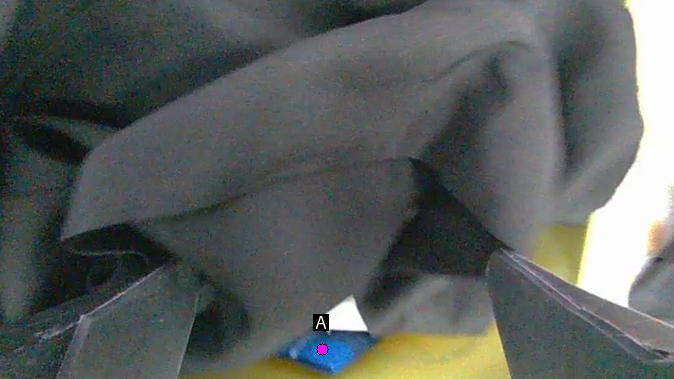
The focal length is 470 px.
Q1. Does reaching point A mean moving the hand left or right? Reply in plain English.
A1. Left, judging by the image.

